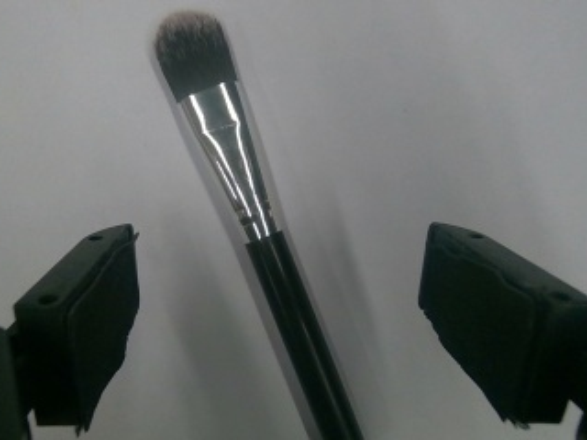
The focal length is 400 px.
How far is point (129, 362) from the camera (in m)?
0.126
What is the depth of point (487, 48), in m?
0.128
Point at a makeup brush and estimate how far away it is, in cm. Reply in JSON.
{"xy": [191, 44], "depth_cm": 11.7}
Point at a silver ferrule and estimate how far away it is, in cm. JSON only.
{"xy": [213, 107], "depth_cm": 11.9}
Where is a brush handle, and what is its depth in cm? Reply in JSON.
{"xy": [268, 253], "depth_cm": 12.0}
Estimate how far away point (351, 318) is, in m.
0.130
